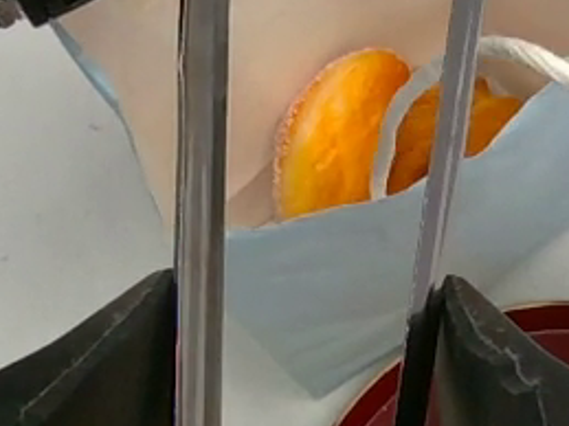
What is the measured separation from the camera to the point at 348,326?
39.8cm

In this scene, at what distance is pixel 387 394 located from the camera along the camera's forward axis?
1.587ft

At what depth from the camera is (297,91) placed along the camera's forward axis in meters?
0.478

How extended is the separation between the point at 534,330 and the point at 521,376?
0.404 meters

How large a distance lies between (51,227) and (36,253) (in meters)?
0.020

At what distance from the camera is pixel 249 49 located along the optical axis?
0.431 m

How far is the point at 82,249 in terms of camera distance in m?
0.568

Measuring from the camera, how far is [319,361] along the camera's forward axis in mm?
433

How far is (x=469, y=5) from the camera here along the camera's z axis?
0.152 meters

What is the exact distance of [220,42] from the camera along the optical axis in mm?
146

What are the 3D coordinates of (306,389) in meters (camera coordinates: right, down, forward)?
(0.013, 0.098, 0.478)

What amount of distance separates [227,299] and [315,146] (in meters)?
0.167

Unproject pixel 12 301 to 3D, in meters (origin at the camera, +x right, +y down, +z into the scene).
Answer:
(-0.174, 0.057, 0.564)

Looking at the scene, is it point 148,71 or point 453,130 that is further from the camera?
point 148,71

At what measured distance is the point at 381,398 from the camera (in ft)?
1.576

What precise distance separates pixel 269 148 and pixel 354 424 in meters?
0.163

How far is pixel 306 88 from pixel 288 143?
1.36 inches

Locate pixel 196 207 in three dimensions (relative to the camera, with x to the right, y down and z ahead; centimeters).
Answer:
(-1.5, -0.1, 14.6)

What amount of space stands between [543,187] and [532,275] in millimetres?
131
